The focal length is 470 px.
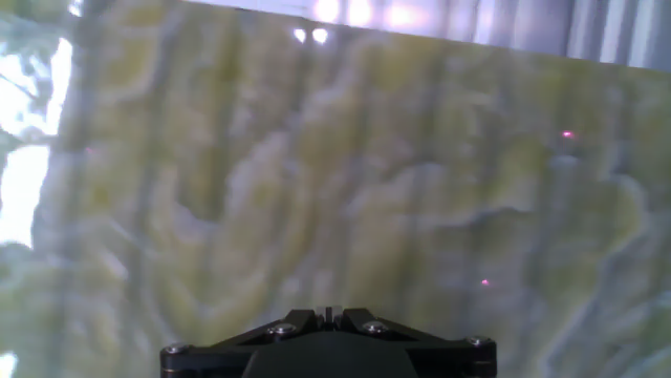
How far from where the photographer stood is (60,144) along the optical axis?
0.926 ft

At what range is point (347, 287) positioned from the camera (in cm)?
28.7

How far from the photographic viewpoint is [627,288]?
11.27 inches

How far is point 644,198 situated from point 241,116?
9.57 inches

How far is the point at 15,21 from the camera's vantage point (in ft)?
0.901

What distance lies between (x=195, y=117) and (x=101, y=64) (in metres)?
0.061

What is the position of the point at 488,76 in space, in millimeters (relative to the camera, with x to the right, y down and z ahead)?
(87, -63, 276)

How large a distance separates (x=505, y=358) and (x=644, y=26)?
0.693ft

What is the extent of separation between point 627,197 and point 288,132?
20.4 centimetres

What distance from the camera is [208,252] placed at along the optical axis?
0.286m

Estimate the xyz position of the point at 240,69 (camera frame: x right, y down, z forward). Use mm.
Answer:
(-57, -67, 277)

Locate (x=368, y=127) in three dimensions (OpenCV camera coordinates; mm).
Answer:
(18, -34, 279)

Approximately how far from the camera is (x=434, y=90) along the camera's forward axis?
27.7 centimetres

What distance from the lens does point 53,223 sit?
0.940 ft

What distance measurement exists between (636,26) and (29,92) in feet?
1.166

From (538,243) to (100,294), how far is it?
10.43 inches

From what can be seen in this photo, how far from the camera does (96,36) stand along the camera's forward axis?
0.903ft

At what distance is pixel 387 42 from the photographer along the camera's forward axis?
0.275m
